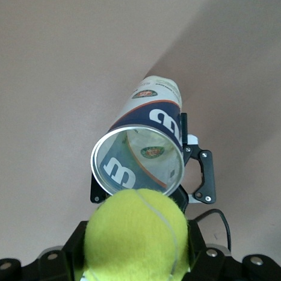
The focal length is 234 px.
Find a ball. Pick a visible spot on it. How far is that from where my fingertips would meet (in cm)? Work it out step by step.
Where the fingertips would meet: pixel (138, 229), depth ≈ 16.4 cm
Ball: pixel (135, 237), depth ≈ 12.3 cm
Forward = object depth - fingertip depth = 12.3 - 16.4 = -4.1 cm
Right of the fingertips ≈ 0.1 cm
Down from the fingertips ≈ -1.1 cm
Straight-line distance = √(forward² + right² + down²) = √((-4.1)² + 0.1² + (-1.1)²) = 4.2 cm
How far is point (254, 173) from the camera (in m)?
0.423
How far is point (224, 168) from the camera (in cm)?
42.2
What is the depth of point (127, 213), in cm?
13.1
